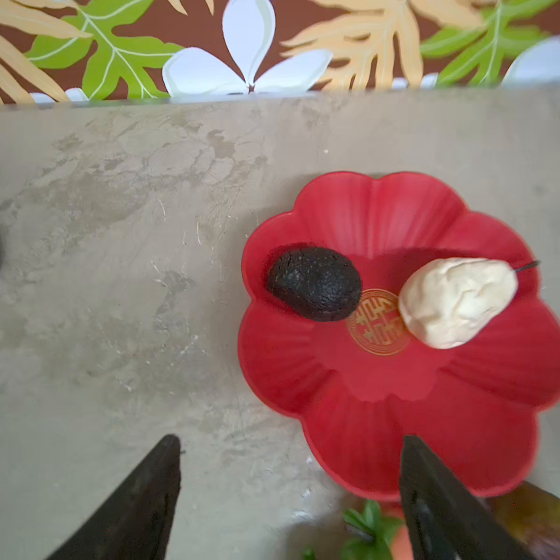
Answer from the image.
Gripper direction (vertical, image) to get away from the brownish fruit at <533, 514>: up.
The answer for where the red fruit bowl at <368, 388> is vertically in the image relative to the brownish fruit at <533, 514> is up.
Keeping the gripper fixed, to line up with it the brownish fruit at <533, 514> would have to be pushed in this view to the left.
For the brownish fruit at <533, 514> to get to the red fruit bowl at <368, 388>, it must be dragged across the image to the left.
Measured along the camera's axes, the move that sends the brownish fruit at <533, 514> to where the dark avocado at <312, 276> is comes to 14 cm to the left, 14 cm up and 5 cm forward.
